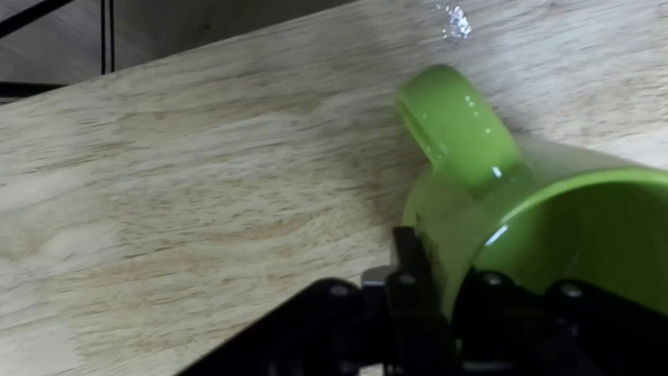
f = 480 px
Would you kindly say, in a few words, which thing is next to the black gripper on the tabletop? A green mug
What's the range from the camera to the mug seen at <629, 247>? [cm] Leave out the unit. 18
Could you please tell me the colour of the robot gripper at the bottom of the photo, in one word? Black
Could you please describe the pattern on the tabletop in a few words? Light, streaky wood grain
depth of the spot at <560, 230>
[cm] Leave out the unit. 21
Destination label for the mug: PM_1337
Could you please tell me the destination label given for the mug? The destination label for the mug is PM_1337.
